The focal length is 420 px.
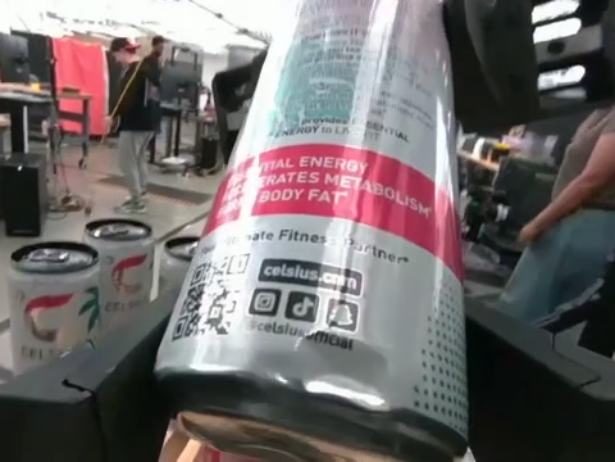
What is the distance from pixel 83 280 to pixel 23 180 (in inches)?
130.92

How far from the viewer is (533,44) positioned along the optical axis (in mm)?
175

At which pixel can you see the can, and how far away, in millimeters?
(335,231), 72 millimeters

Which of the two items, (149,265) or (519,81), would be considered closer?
(519,81)

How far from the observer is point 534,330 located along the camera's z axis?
82 mm

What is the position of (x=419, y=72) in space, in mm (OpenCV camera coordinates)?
(26, -37, 99)

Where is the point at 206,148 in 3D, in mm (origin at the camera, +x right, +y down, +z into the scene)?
(-1379, -1124, 5571)

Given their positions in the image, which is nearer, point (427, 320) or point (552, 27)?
point (427, 320)

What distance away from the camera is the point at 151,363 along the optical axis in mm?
73

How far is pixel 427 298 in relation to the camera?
0.07m

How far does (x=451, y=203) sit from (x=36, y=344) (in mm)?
265

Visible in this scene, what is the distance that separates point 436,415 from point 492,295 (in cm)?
346.5

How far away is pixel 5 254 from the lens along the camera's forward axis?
2.69 metres

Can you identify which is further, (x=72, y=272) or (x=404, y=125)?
(x=72, y=272)

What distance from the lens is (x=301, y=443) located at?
0.210 ft

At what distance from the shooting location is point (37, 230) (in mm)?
3047

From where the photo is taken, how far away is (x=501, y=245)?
280.8 cm

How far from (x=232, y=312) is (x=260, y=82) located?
0.06 m
